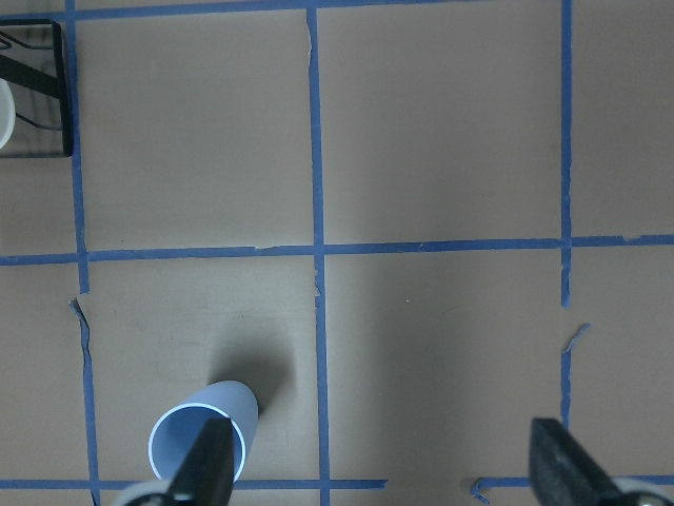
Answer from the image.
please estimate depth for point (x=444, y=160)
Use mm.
465 mm
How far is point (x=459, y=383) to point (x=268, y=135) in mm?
304 mm
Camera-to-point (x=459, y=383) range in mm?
486 mm
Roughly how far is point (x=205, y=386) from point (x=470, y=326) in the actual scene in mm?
270 mm
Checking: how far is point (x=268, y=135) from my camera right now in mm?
469 mm
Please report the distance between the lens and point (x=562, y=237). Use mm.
467 mm
